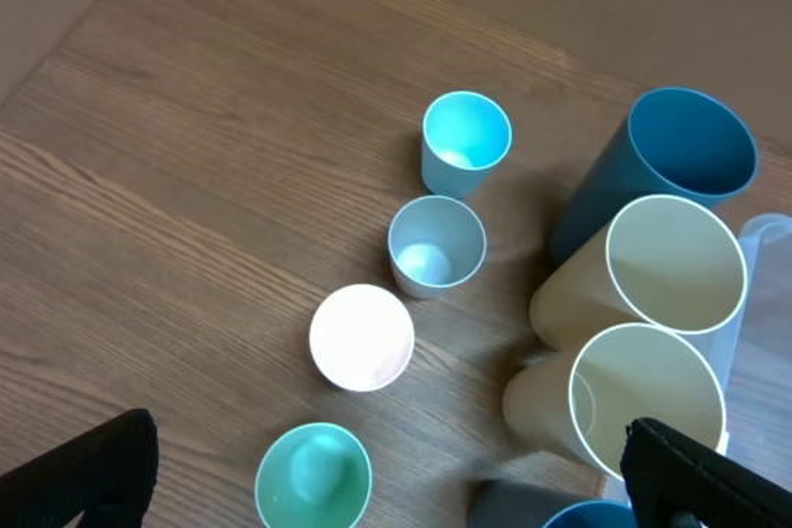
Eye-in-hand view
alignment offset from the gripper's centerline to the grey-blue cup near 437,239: Right: 3.9 cm; down: 10.0 cm.
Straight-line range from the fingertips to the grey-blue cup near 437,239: 35.1 cm.
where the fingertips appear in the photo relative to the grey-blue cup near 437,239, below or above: Below.
